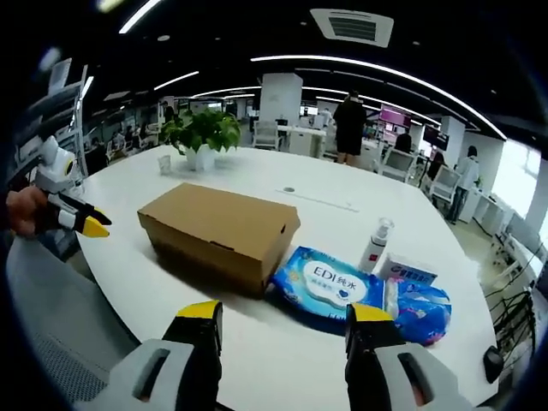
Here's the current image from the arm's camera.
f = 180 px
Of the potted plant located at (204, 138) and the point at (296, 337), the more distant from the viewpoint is the potted plant located at (204, 138).
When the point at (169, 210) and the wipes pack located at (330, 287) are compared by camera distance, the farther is the point at (169, 210).
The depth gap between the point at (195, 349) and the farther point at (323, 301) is 182 mm.
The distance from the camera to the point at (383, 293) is 245 mm.
